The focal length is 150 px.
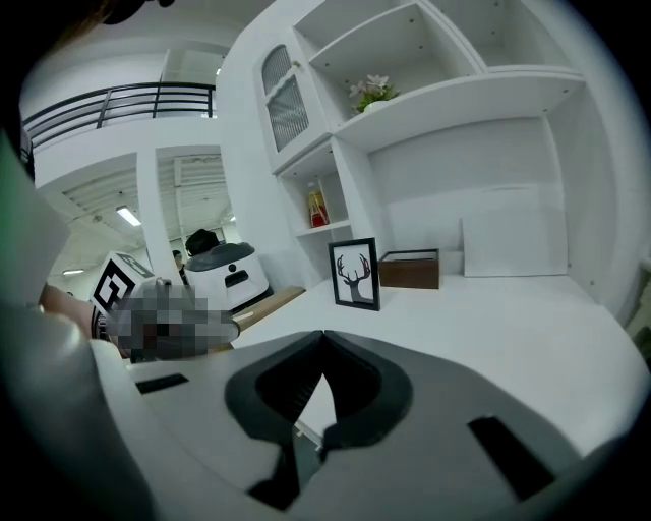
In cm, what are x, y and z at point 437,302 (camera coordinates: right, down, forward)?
(30.5, 12.4, 35.6)

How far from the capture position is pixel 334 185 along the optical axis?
672 mm

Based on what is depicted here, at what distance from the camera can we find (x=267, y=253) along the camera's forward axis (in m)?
1.29

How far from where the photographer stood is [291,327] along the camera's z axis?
423mm

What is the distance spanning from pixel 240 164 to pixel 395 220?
1.40m

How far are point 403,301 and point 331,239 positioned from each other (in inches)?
18.05

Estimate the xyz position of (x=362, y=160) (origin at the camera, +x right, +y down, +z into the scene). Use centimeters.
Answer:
(13.1, -34.5, 48.7)

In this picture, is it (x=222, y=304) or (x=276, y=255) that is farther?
(x=276, y=255)

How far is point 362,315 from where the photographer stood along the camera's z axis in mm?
402

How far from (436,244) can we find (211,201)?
4.11 meters

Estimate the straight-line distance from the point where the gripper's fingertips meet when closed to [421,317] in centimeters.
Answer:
33.2

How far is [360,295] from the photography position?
43.8cm

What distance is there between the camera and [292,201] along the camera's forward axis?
592 millimetres

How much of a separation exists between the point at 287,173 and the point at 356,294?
0.50 m

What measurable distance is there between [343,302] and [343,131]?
0.51 m

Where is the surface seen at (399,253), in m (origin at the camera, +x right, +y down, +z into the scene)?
(0.290, -0.013, 0.574)

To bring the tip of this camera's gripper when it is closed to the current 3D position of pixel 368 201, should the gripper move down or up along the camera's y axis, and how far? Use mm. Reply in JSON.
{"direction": "up", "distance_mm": 239}

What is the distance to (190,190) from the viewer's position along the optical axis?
7.529 feet

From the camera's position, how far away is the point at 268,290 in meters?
1.15

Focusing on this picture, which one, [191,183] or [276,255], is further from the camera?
[191,183]

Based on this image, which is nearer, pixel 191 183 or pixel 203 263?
pixel 203 263

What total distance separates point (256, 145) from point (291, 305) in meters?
1.16

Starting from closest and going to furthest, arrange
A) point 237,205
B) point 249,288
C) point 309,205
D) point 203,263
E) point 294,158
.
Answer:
point 294,158 → point 309,205 → point 203,263 → point 249,288 → point 237,205

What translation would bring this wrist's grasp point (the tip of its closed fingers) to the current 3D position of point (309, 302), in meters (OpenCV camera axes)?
(-0.052, 0.115, 0.444)

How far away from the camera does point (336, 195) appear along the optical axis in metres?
0.69

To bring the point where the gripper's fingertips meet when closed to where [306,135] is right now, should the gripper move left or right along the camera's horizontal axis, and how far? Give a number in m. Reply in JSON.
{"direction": "left", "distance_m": 0.052}

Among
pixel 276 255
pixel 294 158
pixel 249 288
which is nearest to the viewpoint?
pixel 294 158
